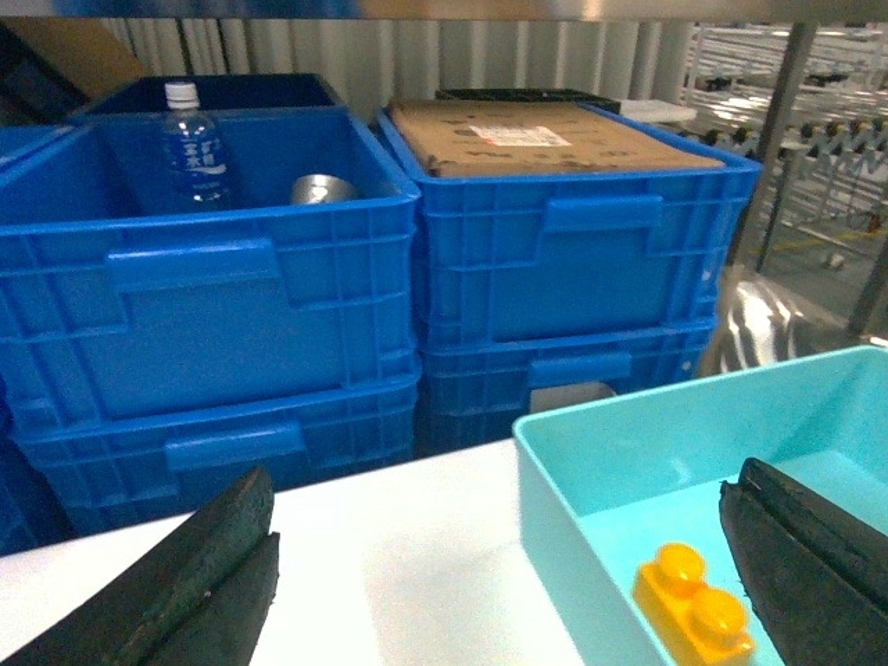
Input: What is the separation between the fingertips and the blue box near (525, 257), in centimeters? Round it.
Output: 41 cm.
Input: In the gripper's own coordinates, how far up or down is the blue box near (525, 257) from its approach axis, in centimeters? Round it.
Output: 11 cm down.
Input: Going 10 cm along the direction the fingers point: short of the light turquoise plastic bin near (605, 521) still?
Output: Yes.
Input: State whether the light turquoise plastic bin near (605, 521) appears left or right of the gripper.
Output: Right.
